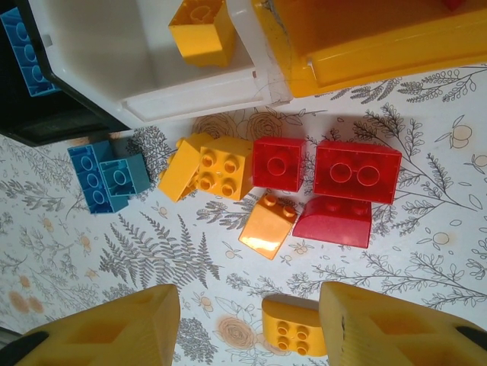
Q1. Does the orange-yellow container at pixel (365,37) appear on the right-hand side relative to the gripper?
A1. yes

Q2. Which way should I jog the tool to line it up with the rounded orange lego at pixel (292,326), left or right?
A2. right

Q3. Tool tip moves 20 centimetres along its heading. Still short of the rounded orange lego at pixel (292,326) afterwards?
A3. no

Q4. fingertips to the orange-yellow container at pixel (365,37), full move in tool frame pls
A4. 5.5 centimetres right / 7.5 centimetres up / 8.2 centimetres forward

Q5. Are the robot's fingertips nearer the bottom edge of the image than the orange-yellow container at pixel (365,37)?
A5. yes

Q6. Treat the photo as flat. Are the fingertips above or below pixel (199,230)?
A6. below

